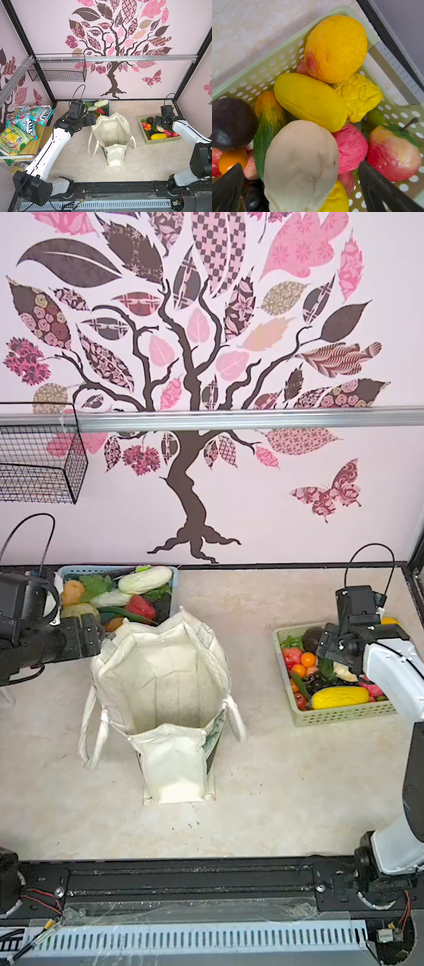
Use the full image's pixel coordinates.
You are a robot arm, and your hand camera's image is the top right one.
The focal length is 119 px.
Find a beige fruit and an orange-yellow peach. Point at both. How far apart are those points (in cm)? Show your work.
Beige fruit: at (301, 183), depth ≈ 8.8 cm
Orange-yellow peach: at (336, 49), depth ≈ 12.1 cm
Gap in the image plane ≈ 11.2 cm
Depth gap = 12.1 − 8.8 = 3.3 cm
Straight-line distance = √(gap in the image plane² + depth gap²) = √(11.2² + 3.3²) = 11.7 cm
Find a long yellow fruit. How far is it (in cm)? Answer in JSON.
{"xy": [310, 102], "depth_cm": 13.3}
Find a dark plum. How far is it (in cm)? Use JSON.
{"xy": [228, 123], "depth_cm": 12.3}
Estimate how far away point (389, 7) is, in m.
0.257
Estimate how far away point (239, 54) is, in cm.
23.1
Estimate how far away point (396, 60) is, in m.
0.135
